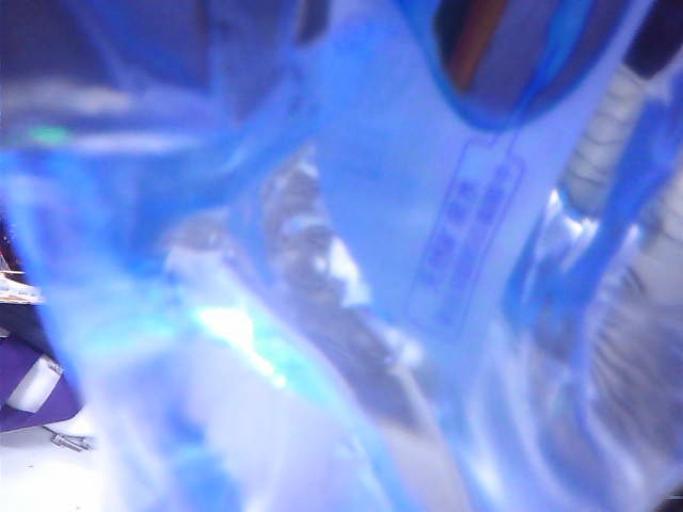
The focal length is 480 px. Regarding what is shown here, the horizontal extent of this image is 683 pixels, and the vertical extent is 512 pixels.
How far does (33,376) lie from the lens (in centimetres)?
43.6

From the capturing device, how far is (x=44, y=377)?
1.433 ft

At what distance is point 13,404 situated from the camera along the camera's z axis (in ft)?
1.388

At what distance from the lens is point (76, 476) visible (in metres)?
0.422

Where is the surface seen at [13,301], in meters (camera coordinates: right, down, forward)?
(-0.295, 0.039, 0.425)

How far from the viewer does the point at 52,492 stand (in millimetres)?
404

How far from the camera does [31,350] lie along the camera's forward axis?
1.448 feet

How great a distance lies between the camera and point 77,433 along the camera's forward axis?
1.454 ft

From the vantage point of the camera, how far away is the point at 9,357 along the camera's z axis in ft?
1.390

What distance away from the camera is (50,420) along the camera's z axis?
16.84 inches
